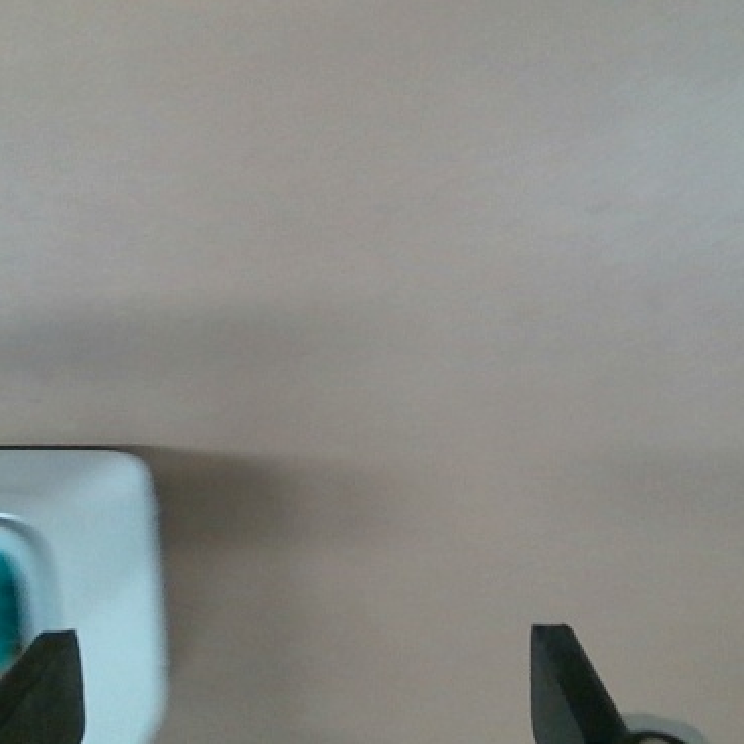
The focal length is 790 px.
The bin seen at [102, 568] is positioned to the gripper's left.
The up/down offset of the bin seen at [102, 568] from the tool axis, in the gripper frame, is 4.0 centimeters down.
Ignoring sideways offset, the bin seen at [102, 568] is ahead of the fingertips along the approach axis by 14.1 centimeters.
